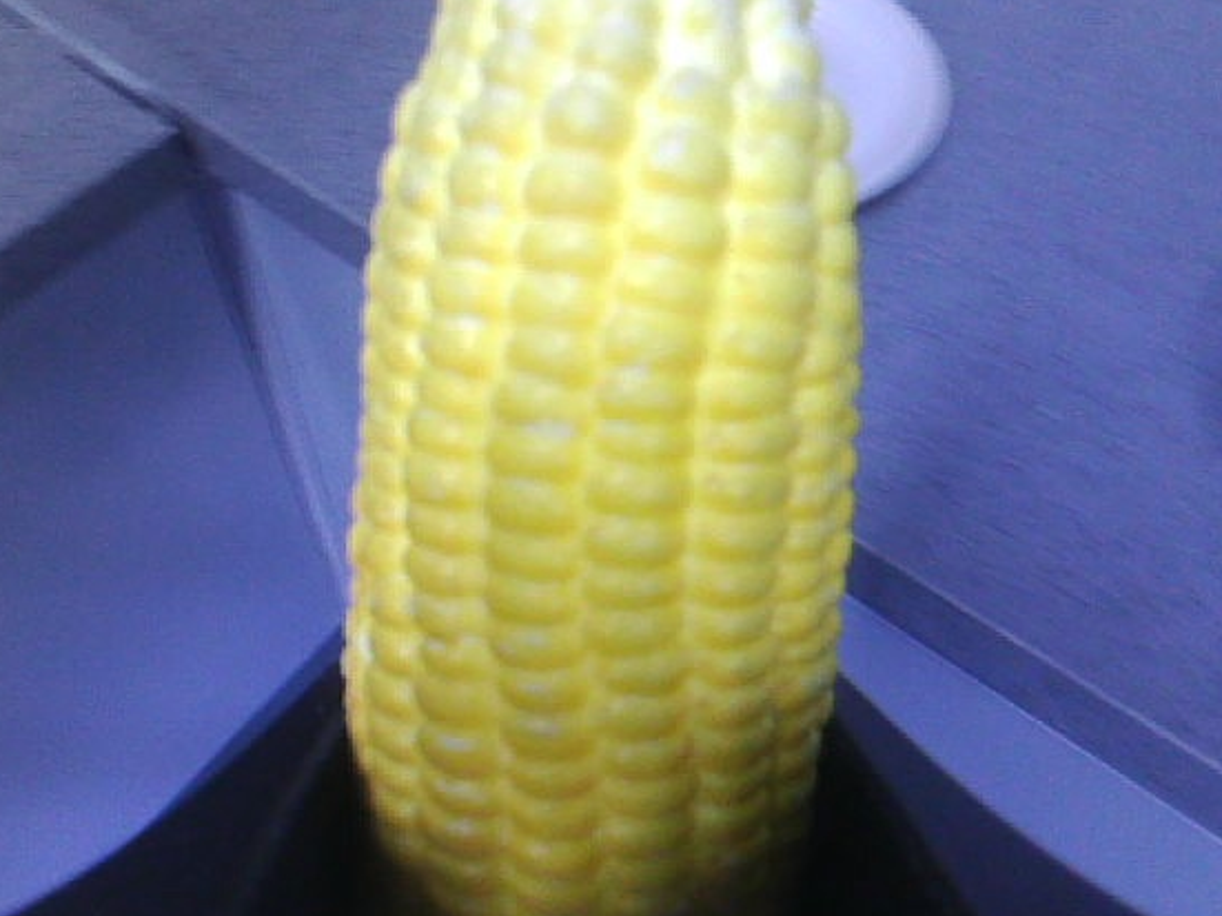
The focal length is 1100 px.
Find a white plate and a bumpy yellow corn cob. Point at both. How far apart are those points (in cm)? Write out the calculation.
White plate: pixel (886, 69), depth ≈ 58.4 cm
Bumpy yellow corn cob: pixel (604, 502), depth ≈ 8.7 cm
Gap in the image plane ≈ 26.7 cm
Depth gap = 58.4 - 8.7 = 49.7 cm
Straight-line distance = √(gap in the image plane² + depth gap²) = √(26.7² + 49.7²) = 56.4 cm
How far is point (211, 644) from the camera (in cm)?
91.7
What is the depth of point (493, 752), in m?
0.091
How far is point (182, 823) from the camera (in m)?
0.083
